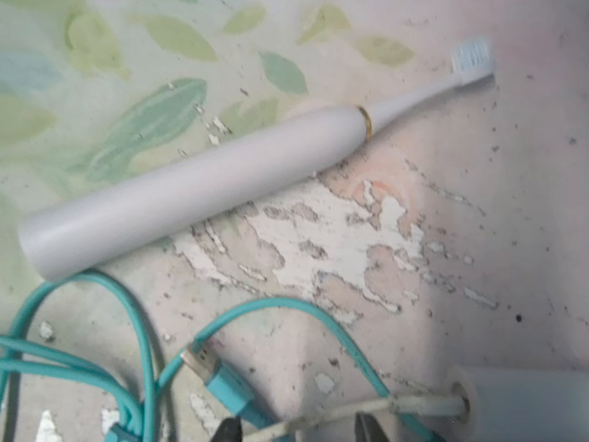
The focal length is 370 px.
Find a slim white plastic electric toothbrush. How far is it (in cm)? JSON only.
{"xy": [84, 231], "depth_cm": 13.5}
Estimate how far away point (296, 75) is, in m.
0.184
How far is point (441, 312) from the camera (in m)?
0.163
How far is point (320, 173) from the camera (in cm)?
17.2
